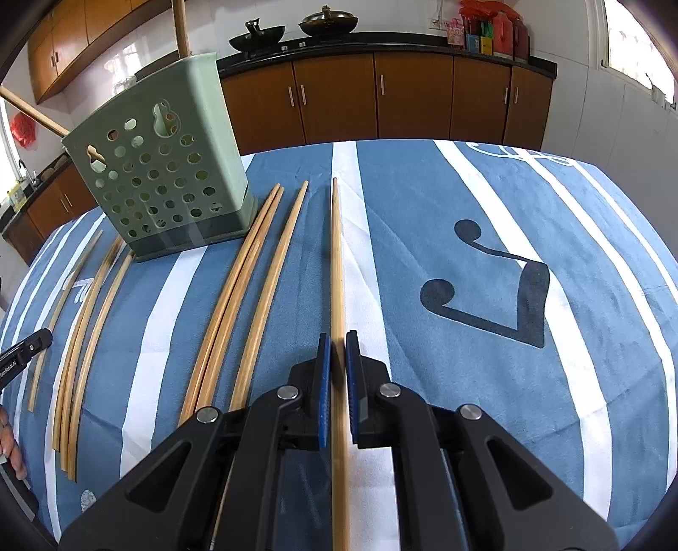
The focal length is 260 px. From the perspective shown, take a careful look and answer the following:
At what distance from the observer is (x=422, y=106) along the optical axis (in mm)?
1085

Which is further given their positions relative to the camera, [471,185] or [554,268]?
[471,185]

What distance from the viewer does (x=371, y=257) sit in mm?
169

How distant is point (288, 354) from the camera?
129mm

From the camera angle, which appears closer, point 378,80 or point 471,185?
point 471,185

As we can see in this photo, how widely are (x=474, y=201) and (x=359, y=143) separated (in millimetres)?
163

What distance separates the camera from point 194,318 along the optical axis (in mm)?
148

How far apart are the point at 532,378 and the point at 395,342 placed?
8.0 centimetres

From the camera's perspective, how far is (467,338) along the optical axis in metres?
0.124

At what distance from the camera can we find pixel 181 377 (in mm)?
122

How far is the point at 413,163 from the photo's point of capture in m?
0.252

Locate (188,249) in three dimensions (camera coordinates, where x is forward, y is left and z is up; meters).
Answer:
(0.196, 0.128, 0.022)

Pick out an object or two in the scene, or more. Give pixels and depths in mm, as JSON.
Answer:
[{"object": "perforated green plastic holder", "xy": [165, 187], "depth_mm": 152}]

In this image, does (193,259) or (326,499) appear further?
(193,259)

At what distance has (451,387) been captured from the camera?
109 mm

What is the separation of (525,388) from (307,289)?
0.448 feet

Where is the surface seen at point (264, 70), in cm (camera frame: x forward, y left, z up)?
(89.6, 34.5, 94.3)

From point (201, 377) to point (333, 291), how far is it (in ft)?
0.293
